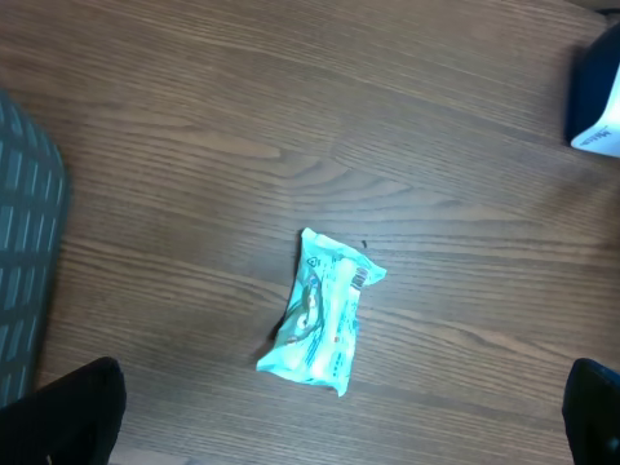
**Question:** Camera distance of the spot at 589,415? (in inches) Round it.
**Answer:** 3 in

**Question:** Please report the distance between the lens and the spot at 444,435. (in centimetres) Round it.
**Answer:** 39 cm

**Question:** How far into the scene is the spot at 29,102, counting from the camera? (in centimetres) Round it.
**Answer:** 37 cm

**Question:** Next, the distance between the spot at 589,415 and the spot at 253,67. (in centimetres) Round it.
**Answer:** 39 cm

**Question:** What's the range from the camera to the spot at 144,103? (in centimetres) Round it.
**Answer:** 39 cm

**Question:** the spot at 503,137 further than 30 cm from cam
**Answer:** yes

